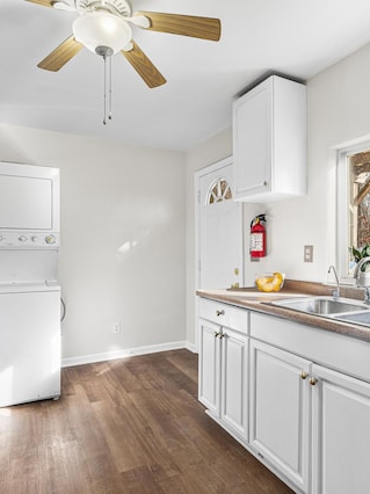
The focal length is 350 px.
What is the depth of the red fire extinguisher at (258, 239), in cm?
285.2
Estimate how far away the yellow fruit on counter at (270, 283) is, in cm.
248.0
